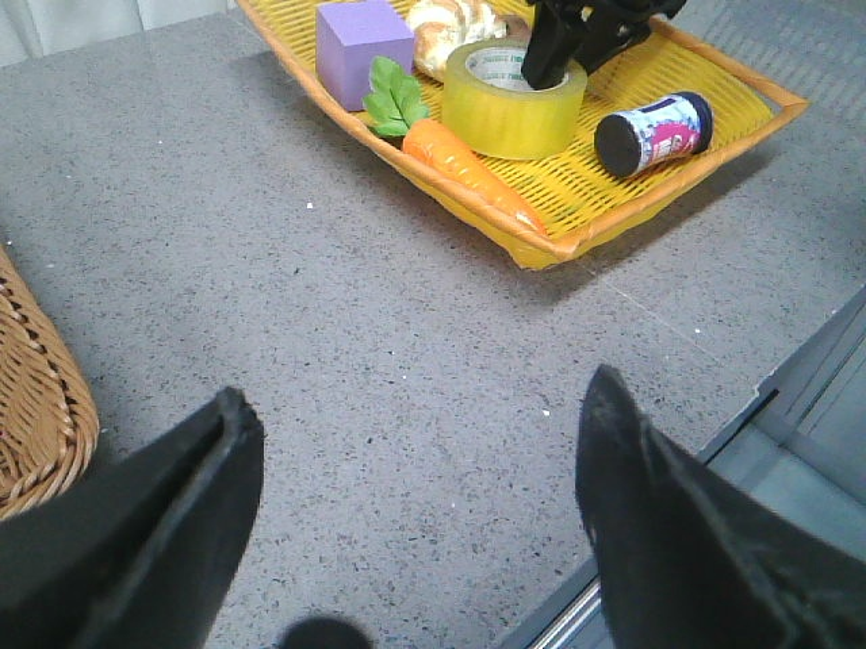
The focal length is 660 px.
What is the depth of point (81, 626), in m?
0.064
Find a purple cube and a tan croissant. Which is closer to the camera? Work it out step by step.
Purple cube: pixel (356, 33), depth ≈ 50.8 cm
Tan croissant: pixel (443, 26), depth ≈ 56.7 cm
Depths: 50.8 < 56.7
Closer: purple cube
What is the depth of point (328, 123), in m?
0.558
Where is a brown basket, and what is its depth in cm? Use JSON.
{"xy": [49, 425], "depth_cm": 27.6}
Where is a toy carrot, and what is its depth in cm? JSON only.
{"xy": [398, 111], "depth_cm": 49.9}
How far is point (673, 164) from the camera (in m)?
0.509
